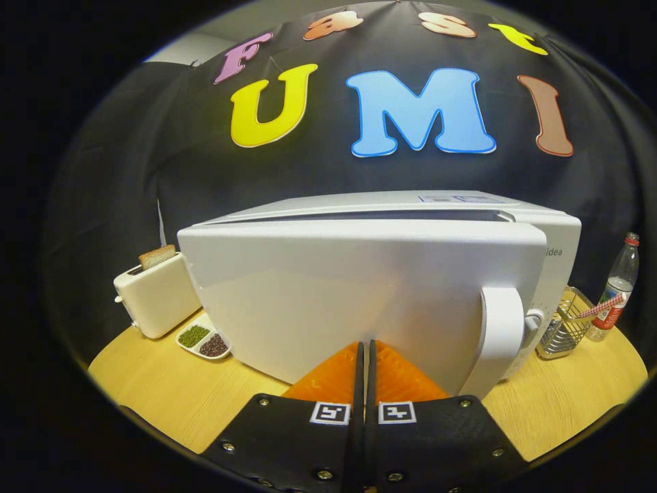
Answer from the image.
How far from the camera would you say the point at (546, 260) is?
Somewhere near 0.103 metres.

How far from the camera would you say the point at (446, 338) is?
Somewhere near 0.108 metres.

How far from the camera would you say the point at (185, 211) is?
Somewhere near 0.701 metres.

